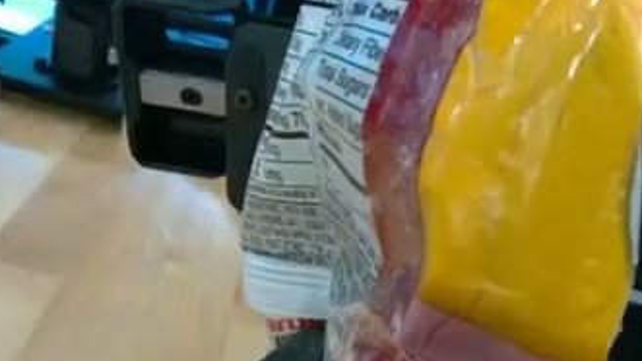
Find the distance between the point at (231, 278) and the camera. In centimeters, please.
40.2 centimeters, roughly.
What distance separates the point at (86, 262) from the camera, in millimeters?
Maybe 375 millimeters.
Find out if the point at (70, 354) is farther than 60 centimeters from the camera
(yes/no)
no
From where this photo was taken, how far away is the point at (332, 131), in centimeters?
9.1 centimeters or so.
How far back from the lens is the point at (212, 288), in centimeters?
I'd say 38.8 centimeters.
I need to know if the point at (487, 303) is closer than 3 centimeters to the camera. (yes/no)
no
